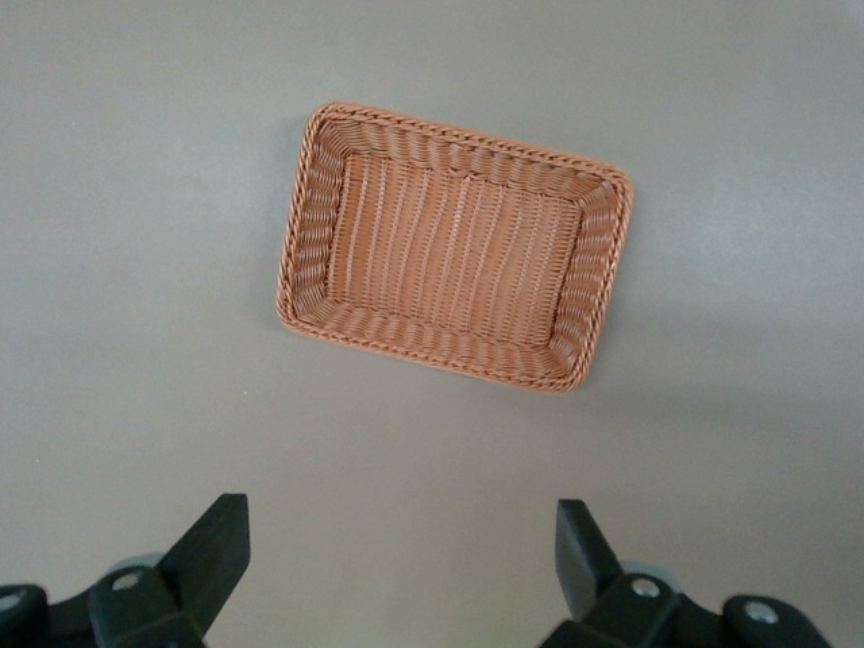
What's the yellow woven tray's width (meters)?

0.244

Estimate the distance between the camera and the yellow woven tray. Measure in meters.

0.603

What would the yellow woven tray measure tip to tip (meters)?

0.344

